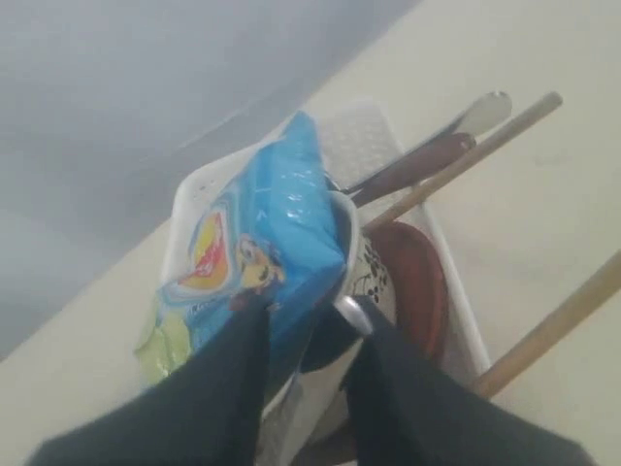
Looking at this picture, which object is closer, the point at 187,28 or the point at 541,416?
the point at 541,416

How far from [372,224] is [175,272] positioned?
11.5 centimetres

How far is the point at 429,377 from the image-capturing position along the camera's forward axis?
7.9cm

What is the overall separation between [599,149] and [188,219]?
0.902ft

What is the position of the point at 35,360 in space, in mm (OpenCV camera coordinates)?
(-242, 132, 427)

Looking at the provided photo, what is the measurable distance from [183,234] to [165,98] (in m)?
0.446

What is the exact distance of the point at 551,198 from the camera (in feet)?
1.010

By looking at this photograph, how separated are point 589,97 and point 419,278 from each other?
23.9 centimetres

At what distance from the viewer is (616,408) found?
8.56 inches

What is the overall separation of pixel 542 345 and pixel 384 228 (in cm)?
10.0

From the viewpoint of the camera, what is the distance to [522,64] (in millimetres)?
414

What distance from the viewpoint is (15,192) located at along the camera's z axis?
2.065ft

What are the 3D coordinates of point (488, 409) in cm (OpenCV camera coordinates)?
(2.6, 2.8, 6.9)

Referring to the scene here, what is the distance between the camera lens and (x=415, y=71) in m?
0.480

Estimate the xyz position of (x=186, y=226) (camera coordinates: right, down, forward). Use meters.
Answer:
(-0.079, 0.010, 0.310)

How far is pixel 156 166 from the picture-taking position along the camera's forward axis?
0.724m

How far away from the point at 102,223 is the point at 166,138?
157mm

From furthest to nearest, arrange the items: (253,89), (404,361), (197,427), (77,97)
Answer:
(253,89) → (77,97) → (404,361) → (197,427)

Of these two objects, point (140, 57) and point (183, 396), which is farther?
point (140, 57)

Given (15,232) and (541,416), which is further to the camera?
(15,232)

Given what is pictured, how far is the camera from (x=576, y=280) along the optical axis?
0.265 m

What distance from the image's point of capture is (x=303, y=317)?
0.173m

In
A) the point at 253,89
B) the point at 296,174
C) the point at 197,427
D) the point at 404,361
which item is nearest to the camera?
the point at 197,427
